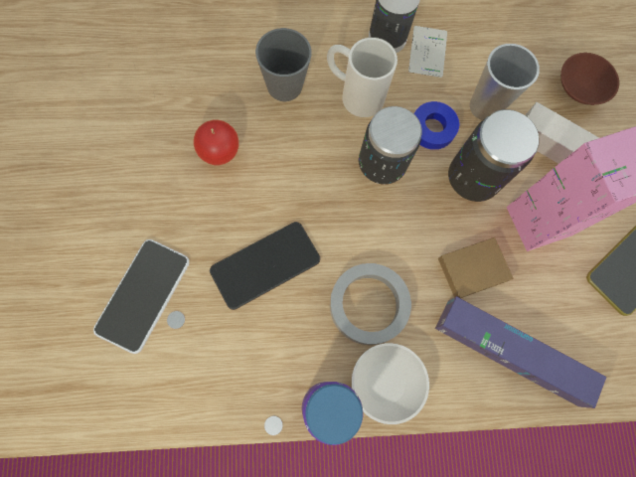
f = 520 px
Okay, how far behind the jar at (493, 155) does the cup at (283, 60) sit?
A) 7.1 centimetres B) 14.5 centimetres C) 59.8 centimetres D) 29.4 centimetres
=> B
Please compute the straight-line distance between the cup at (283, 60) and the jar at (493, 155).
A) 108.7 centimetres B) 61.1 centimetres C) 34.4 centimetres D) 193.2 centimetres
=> C
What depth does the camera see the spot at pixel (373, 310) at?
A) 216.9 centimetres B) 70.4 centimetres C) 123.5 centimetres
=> B
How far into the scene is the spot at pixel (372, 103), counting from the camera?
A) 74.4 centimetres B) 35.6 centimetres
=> A
